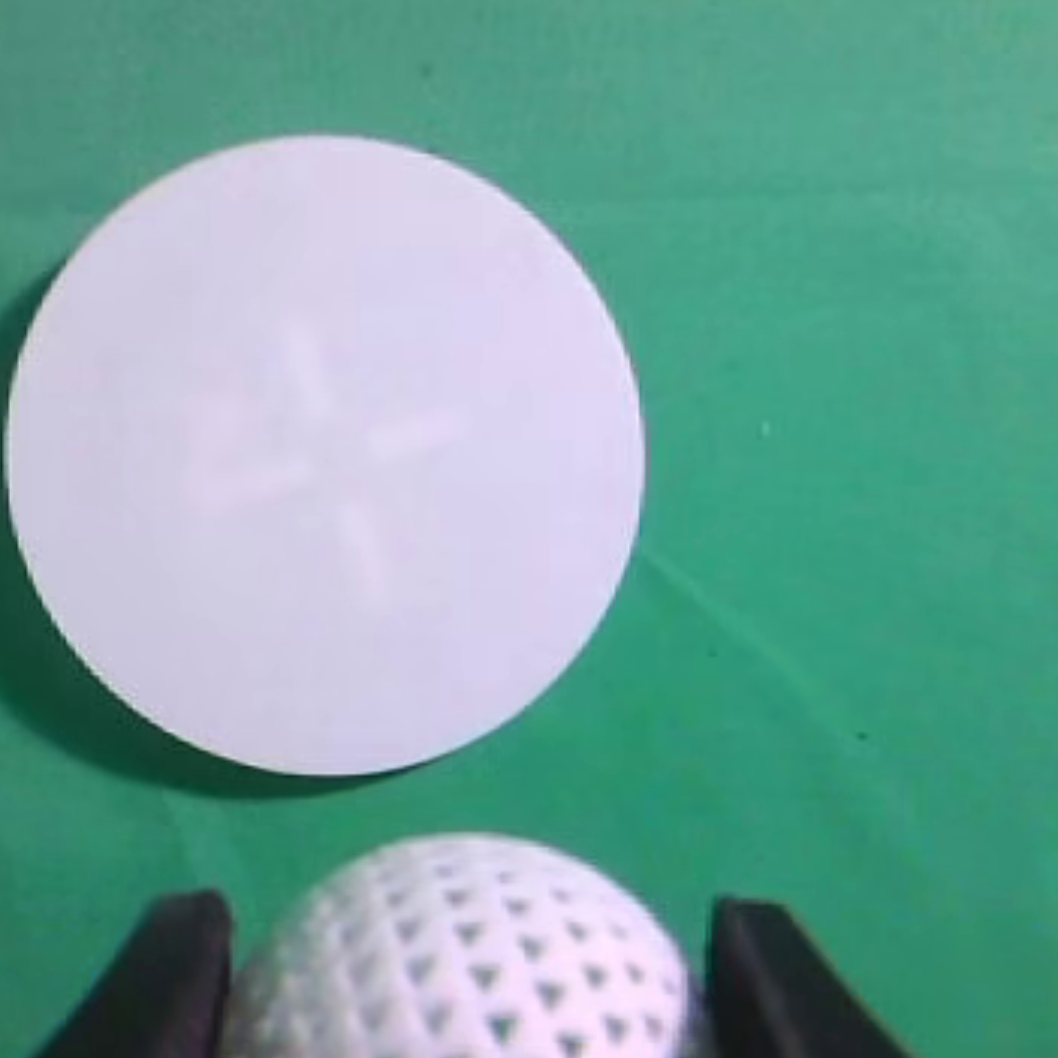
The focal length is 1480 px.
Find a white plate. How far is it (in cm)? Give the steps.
Position in the image: (327, 441)
Opposite edges: (99, 229), (551, 680)
Apparent size = √((551 - 99)² + (680 - 229)²) = 639 px
Real size ≈ 11.7 cm
Distance = focal length × real size / apparent size = 1480 × 11.7 / 639 = 27.1 cm
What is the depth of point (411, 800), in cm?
28.3
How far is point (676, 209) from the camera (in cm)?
28.0
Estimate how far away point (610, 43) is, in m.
0.281
